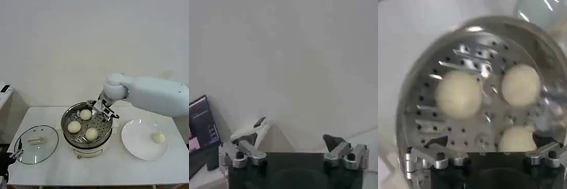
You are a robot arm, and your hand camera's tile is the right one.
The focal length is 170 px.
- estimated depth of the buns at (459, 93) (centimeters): 24
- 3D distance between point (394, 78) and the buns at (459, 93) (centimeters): 22
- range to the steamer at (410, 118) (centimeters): 27
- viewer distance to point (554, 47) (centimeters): 27
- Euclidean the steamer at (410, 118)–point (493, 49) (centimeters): 18
